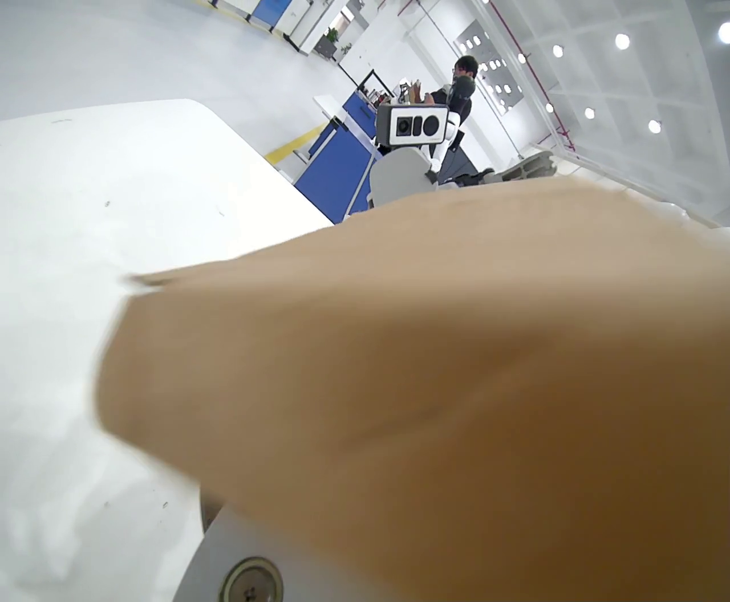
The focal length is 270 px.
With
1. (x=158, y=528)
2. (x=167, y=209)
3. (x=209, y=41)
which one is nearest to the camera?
(x=158, y=528)

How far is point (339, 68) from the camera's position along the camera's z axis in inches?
217.86

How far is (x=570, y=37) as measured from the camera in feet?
14.844

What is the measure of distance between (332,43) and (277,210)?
23.218 feet

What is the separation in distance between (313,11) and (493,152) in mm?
4501

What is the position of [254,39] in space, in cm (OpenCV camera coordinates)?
(-161.3, -431.8, 409.7)

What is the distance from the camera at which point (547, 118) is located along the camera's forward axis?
5.553 metres

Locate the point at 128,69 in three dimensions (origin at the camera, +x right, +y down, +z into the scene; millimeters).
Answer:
(-1480, -1559, 1610)

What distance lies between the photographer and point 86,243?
27.1 cm

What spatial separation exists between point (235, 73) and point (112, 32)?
134.9 centimetres

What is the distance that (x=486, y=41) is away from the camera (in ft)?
16.199

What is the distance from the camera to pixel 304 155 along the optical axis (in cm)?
291.2

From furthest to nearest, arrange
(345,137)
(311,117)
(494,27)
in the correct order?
(494,27) > (311,117) > (345,137)

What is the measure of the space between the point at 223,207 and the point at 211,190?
0.038m

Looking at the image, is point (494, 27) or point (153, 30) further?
point (494, 27)

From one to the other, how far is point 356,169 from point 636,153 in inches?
253.35

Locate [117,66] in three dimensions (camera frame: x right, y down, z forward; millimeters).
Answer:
(-1506, -1533, 1544)

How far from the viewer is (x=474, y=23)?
15.846 feet

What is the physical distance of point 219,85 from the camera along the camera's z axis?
2395 millimetres

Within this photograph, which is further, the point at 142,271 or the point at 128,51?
the point at 128,51

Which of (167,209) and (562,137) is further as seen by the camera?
(562,137)

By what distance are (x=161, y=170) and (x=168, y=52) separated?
2.856 meters

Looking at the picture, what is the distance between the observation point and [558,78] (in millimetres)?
5226
